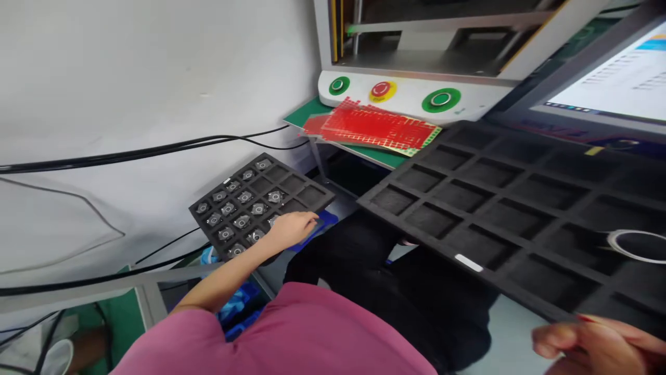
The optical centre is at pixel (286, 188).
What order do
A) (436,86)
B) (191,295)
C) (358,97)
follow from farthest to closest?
(358,97) → (436,86) → (191,295)

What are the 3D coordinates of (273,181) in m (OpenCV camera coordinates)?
(-0.038, -0.026, 0.494)

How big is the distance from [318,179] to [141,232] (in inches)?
37.48

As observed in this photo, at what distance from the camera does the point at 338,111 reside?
0.455 m

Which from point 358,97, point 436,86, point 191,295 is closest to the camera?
point 191,295

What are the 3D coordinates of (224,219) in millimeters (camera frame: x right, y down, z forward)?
(-181, 123, 485)

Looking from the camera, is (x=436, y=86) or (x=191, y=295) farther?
(x=436, y=86)

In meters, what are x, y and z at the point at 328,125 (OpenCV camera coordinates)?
(0.111, -0.221, 0.447)

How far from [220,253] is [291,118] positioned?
0.582 meters

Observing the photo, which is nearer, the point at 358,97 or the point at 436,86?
the point at 436,86

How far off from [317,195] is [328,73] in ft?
1.492

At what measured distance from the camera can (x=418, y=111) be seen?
1.195ft

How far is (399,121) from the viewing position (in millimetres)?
376

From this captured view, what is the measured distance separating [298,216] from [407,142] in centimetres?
31.6

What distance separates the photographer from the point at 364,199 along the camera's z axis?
1.034 feet

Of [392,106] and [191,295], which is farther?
[392,106]

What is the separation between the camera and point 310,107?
538 mm

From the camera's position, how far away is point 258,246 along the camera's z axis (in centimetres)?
31.4

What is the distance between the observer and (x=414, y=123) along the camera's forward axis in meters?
0.365

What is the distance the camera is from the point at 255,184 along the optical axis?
513mm

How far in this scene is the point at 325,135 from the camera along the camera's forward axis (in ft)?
1.456

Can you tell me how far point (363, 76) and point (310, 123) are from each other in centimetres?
18.2

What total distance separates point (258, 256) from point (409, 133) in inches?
17.98
